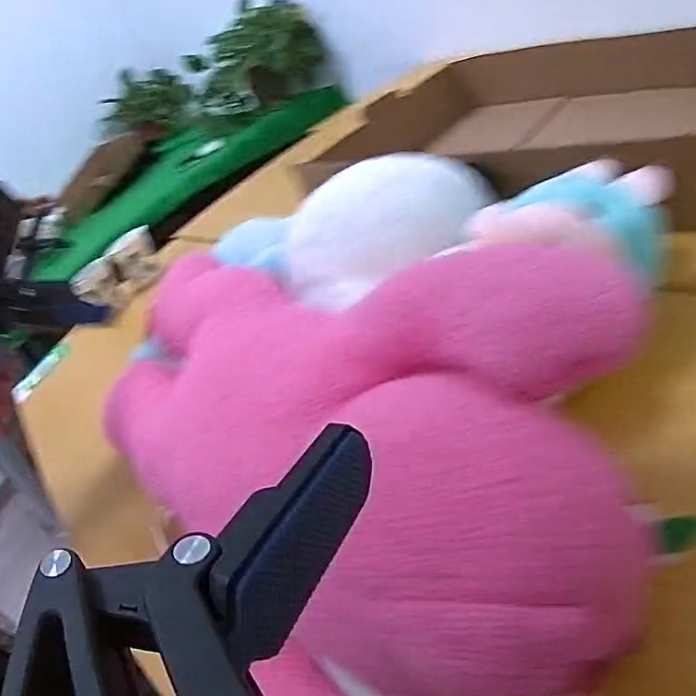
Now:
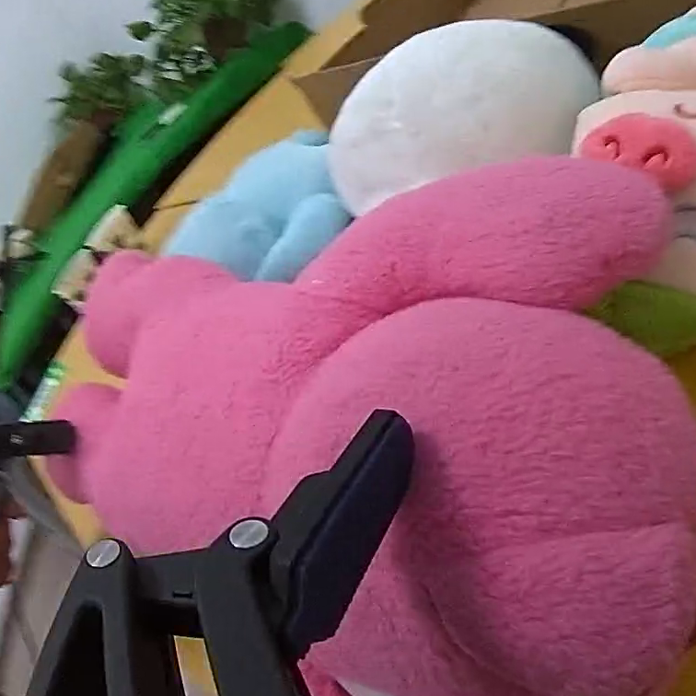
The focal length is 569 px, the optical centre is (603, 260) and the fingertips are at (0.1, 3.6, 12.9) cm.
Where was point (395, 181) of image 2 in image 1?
[327, 280]
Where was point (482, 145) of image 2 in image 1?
[389, 264]
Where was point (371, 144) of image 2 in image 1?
[313, 247]
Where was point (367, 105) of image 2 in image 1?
[315, 214]
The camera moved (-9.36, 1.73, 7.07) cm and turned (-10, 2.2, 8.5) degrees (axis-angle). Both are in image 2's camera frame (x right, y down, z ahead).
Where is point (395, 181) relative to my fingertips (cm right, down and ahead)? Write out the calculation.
In image 1: (327, 280)
Lens distortion: too large to triangulate
Depth by eye ≈ 26.2 cm
Right of the camera ≈ -10.2 cm
Down from the camera ≈ -3.8 cm
Offset = (right, down, depth) - fingertips = (-10.2, -3.8, 26.2) - (0.1, 3.6, 12.9) = (-10.3, -7.4, 13.3) cm
Between the fingers? no
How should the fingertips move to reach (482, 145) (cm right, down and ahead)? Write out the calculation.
In image 1: (389, 264)
Lens distortion: too large to triangulate
Depth by eye ≈ 25.2 cm
Right of the camera ≈ -5.5 cm
Down from the camera ≈ -5.2 cm
Offset = (right, down, depth) - fingertips = (-5.5, -5.2, 25.2) - (0.1, 3.6, 12.9) = (-5.6, -8.8, 12.3) cm
Between the fingers? no
